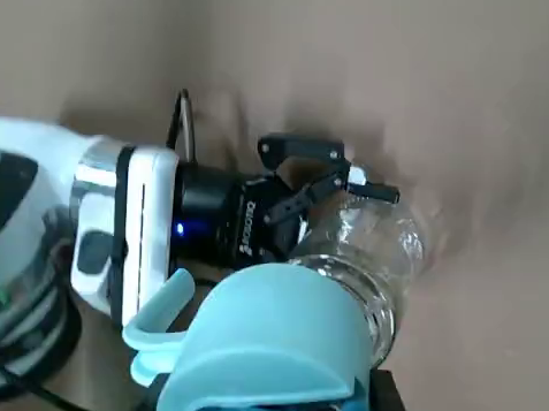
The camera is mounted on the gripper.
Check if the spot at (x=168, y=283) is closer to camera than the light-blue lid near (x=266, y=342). No
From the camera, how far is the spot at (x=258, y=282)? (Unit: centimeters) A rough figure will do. About 14 centimeters
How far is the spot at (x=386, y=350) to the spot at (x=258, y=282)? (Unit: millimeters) About 119 millimeters
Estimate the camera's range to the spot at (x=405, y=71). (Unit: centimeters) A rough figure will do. About 32 centimeters
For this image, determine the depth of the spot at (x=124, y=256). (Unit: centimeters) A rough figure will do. About 27 centimeters
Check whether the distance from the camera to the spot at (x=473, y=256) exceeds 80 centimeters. No
